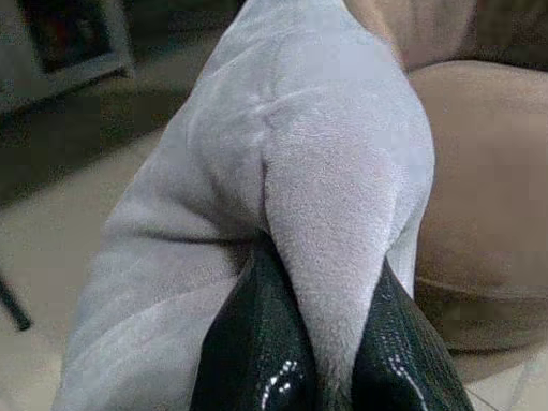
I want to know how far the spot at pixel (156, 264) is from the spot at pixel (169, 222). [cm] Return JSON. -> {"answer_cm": 1.3}
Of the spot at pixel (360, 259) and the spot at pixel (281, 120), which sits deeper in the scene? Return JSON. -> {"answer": "spot at pixel (281, 120)"}
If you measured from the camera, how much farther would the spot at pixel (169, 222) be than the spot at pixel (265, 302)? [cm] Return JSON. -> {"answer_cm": 6.6}
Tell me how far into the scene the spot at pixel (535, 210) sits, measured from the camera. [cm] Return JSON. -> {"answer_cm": 55.2}
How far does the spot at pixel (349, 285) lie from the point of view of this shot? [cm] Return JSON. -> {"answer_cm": 6.4}
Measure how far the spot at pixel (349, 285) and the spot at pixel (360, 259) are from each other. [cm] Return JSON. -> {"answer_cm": 0.5}
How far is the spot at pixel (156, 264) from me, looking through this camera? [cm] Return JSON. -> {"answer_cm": 12.7}
